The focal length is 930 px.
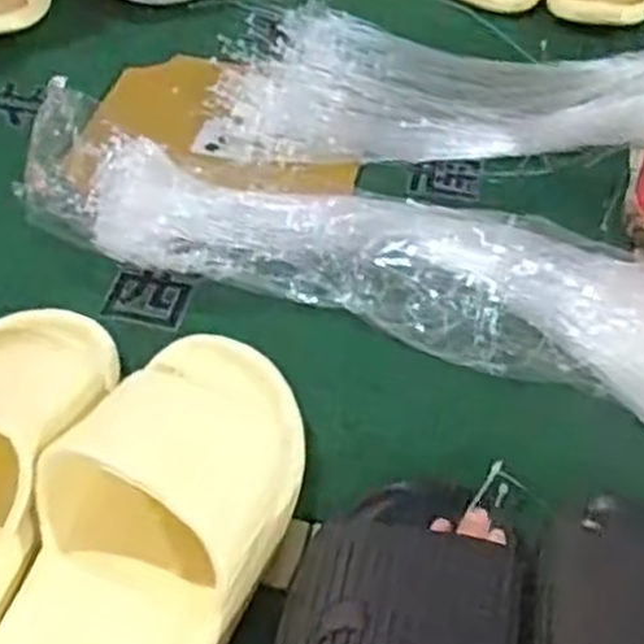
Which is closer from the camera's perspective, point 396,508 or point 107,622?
point 107,622

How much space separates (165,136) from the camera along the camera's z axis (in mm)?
738

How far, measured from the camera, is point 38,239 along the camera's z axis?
769 mm

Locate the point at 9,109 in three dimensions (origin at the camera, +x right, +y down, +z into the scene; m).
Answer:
(-0.254, -0.173, 0.750)

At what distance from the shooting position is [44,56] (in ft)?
2.58

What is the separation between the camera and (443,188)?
2.278ft

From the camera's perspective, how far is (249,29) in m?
0.77

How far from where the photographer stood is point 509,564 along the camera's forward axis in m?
0.42

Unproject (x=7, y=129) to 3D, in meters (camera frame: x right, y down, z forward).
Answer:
(-0.254, -0.155, 0.743)

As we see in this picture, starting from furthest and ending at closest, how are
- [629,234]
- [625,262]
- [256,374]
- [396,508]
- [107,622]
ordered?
[629,234] > [625,262] > [256,374] > [396,508] > [107,622]

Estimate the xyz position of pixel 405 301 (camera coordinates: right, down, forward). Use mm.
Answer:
(53, -13, 584)

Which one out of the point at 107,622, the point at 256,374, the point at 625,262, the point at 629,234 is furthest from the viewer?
the point at 629,234

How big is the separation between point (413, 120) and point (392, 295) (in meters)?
0.20

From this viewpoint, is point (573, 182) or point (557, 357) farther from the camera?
point (573, 182)

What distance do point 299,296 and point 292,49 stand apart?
27.6 centimetres

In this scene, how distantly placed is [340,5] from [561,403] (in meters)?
0.48

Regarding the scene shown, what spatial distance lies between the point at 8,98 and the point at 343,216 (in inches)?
12.76

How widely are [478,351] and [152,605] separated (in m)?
0.24

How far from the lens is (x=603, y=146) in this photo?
27.85 inches

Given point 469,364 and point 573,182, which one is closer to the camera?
point 469,364

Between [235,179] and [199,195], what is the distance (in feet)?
0.11

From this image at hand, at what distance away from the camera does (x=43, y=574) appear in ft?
1.44

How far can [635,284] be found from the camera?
0.56 meters
